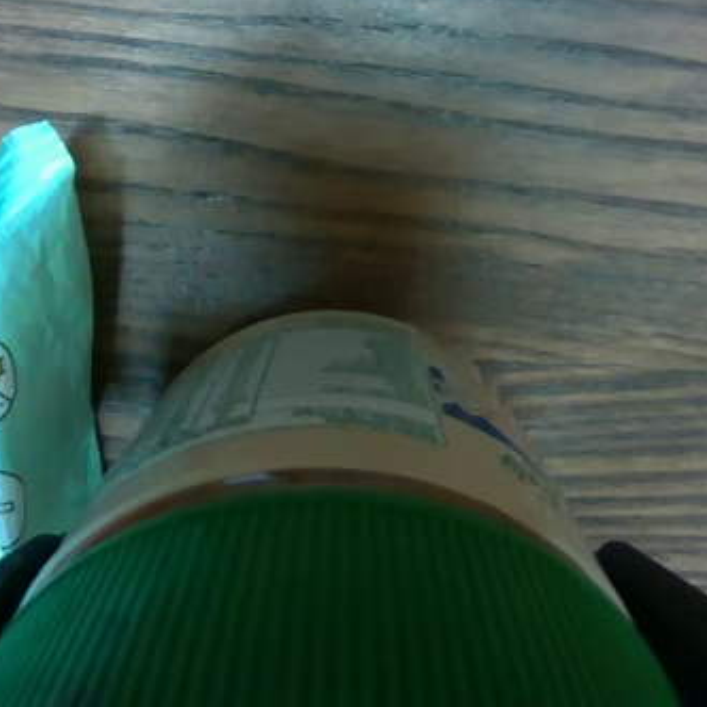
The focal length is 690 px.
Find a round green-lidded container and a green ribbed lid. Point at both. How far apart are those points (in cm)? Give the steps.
Round green-lidded container: pixel (316, 556), depth ≈ 5.9 cm
Green ribbed lid: pixel (280, 597), depth ≈ 5.5 cm
Difference in the image plane ≈ 0.3 cm
Depth difference = 5.9 - 5.5 = 0.4 cm
Total distance = √(difference in the image plane² + depth difference²) = √(0.3² + 0.4²) = 0.5 cm
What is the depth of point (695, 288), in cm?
11.5
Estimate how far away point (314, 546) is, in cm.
6.0
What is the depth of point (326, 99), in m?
0.11
